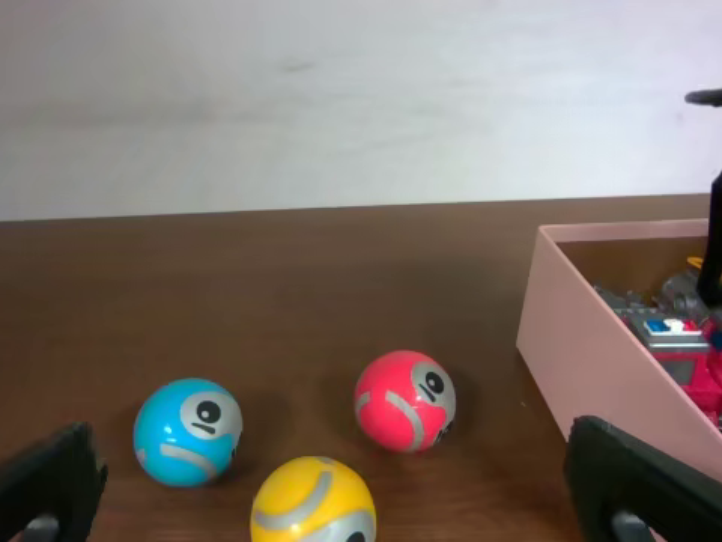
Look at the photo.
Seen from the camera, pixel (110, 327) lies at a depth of 41.3 cm.
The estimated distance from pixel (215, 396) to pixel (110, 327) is 20.3 cm.
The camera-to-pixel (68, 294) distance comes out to 45.9 cm.
